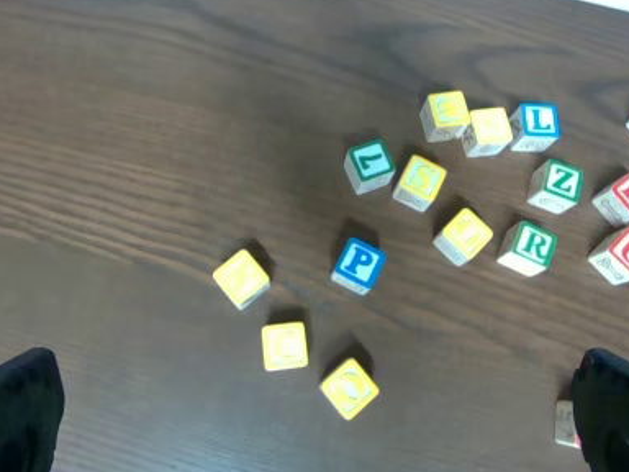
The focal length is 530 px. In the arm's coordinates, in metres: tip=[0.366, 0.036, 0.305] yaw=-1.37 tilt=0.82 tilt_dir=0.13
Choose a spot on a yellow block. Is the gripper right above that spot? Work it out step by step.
Yellow block: pixel (285, 354)
Going straight down, the gripper lands at: (279, 390)
Gap right in the picture ≈ 0.004 m
Gap up in the picture ≈ 0.023 m
Picture right, in the arm's axes = (cos(yaw), sin(yaw)) = (cos(-1.37), sin(-1.37)) = (0.199, -0.980)
Picture up, in the arm's axes = (-sin(yaw), cos(yaw)) = (0.980, 0.199)
Move = gap right × picture right + gap up × picture up = 0.004 × (0.199, -0.980) + 0.023 × (0.980, 0.199) = (0.023, 0.001) m
Goal = tip + move = (0.366, 0.036) + (0.023, 0.001) = (0.389, 0.037) m
Length of the move = √(0.023² + 0.001²) = 0.023 m
Lined up (within 0.02 m)? 0.023 ≥ 0.02, so no
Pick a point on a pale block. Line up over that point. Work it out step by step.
Pale block: pixel (443, 115)
Going straight down, the gripper lands at: (279, 390)
Gap right in the picture ≈ 0.128 m
Gap up in the picture ≈ 0.212 m
Picture right, in the arm's axes = (cos(yaw), sin(yaw)) = (cos(-1.37), sin(-1.37)) = (0.199, -0.980)
Picture up, in the arm's axes = (-sin(yaw), cos(yaw)) = (0.980, 0.199)
Move = gap right × picture right + gap up × picture up = 0.128 × (0.199, -0.980) + 0.212 × (0.980, 0.199) = (0.233, -0.083) m
Goal = tip + move = (0.366, 0.036) + (0.233, -0.083) = (0.599, -0.047) m
Length of the move = √(0.233² + (-0.083)²) = 0.247 m
Already lined up (within 0.02 m)? 0.247 ≥ 0.02, so no
